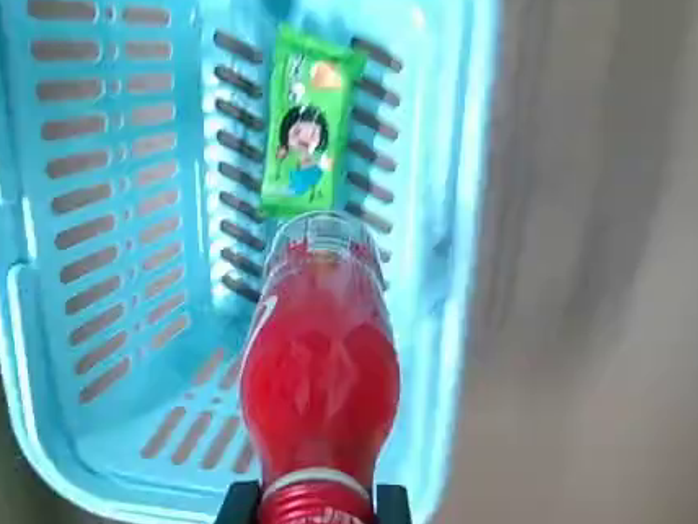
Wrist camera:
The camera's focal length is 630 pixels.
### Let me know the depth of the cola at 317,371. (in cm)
17 cm from the camera.

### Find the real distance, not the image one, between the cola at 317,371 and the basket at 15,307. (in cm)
~22 cm

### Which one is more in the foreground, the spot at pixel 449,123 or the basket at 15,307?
That would be the spot at pixel 449,123.

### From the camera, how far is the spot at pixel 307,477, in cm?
It's 14 cm away.

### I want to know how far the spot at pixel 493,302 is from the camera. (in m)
Estimated at 0.46 m.

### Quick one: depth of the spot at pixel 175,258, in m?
That's 0.46 m.

